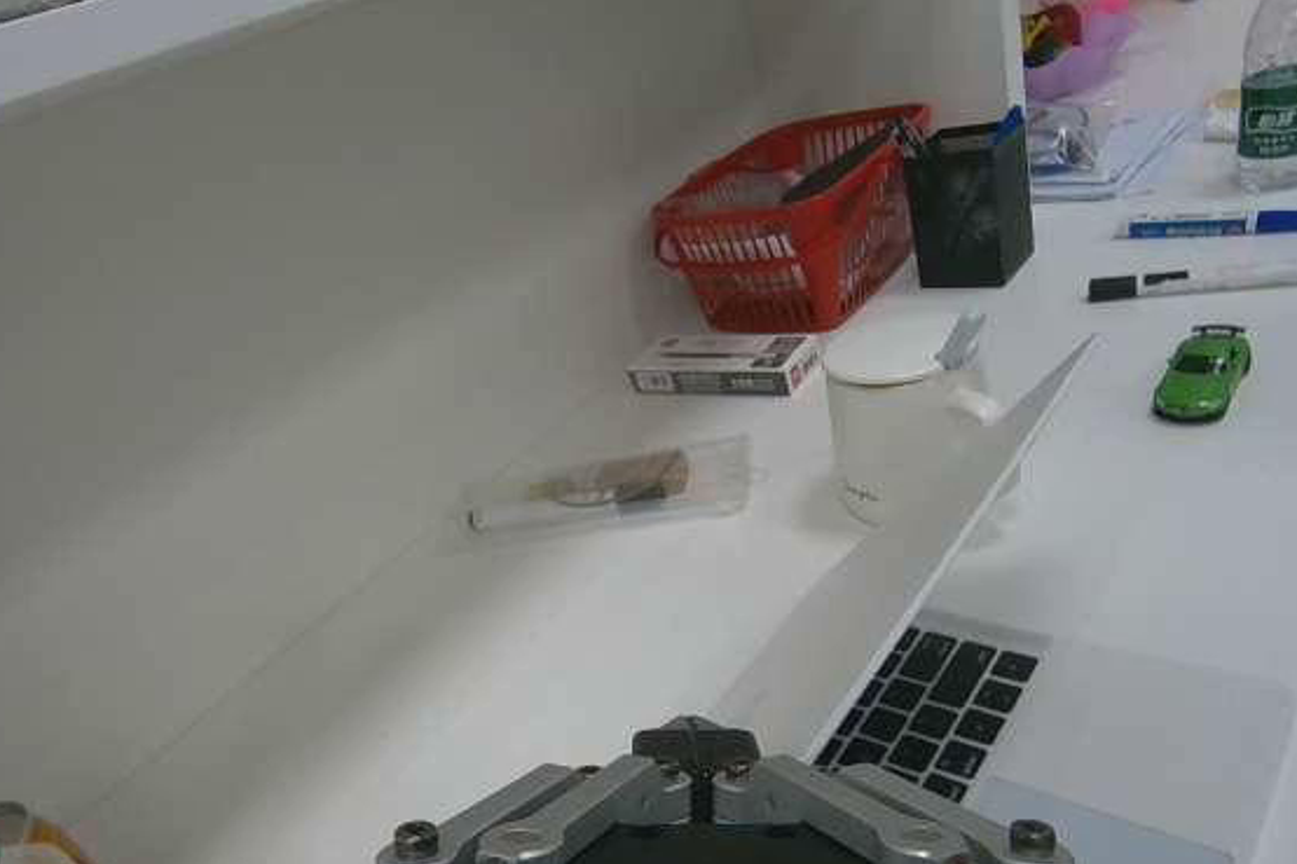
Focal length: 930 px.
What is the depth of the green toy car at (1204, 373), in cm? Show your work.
True span ~ 4.1 cm
Endpoints: (1172, 355), (1235, 391)
Span in pixels = sqrt((1235 - 1172)**2 + (391 - 355)**2) = 73 px
Depth = focal length * true span / span in pixels = 930 * 4.1 / 73 = 52.2 cm
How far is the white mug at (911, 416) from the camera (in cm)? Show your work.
True span ~ 8.2 cm
Endpoints: (835, 434), (988, 398)
Span in pixels = sqrt((988 - 835)**2 + (434 - 398)**2) = 157 px
Depth = focal length * true span / span in pixels = 930 * 8.2 / 157 = 48.6 cm
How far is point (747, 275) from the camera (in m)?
0.746
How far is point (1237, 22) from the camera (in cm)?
116.8
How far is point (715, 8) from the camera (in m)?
0.840
